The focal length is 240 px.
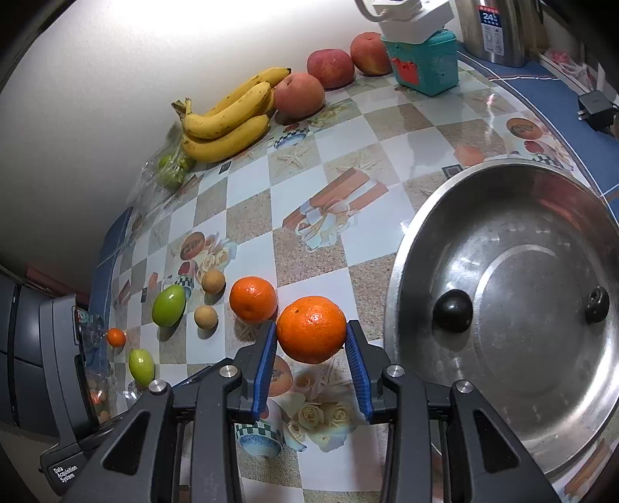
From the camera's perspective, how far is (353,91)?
27.5 centimetres

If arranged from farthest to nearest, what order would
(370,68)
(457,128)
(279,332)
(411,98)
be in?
(370,68) > (411,98) > (457,128) > (279,332)

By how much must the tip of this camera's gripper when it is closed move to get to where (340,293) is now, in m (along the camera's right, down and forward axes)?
(0.024, -0.015, 0.055)

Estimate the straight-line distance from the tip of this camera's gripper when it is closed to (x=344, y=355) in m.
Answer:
0.053

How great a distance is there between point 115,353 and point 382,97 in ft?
2.039

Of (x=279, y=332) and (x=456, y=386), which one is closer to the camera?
(x=456, y=386)

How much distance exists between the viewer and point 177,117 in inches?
14.64

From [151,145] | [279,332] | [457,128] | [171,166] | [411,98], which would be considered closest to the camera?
[279,332]

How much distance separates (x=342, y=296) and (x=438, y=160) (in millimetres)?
154

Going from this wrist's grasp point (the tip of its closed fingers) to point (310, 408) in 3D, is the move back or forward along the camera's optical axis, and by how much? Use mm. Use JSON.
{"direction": "forward", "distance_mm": 31}

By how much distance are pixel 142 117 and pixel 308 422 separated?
602mm

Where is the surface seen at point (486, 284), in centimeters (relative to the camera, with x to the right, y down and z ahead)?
(12.9, 1.3, 13.5)

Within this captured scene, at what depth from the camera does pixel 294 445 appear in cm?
15.2

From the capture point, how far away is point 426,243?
143 millimetres

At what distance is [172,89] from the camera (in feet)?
1.025

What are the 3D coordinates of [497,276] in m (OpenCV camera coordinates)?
(0.138, 0.008, 0.133)

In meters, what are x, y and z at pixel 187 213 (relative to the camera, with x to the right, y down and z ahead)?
(-0.187, -0.082, 0.328)

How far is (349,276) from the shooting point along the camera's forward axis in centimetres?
18.6

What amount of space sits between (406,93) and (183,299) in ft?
1.263

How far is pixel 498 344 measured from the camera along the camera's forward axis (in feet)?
0.386

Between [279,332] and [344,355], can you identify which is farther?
[344,355]

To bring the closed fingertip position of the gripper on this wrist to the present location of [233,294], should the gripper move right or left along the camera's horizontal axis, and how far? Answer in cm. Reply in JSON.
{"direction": "left", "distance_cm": 6.1}

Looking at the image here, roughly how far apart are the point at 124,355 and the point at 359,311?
40.6 cm

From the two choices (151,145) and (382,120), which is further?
(151,145)

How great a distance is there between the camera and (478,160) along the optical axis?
0.162 meters

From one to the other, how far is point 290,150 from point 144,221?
1.211 feet

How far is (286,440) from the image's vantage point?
157 mm
